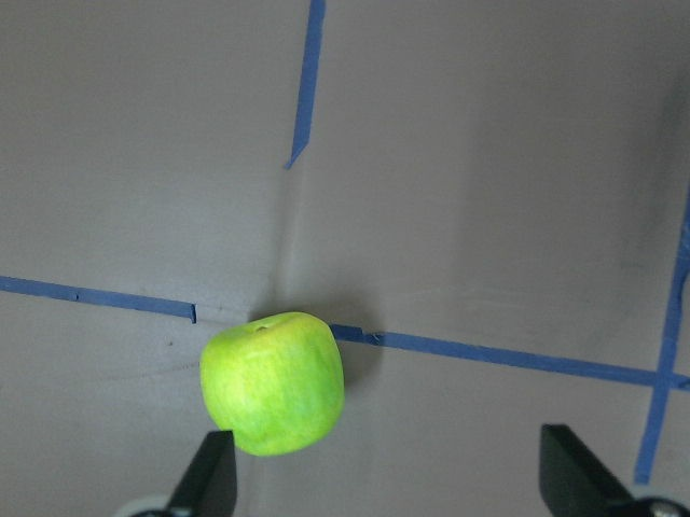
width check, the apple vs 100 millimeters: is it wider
No
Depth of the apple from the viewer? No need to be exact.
257 millimeters
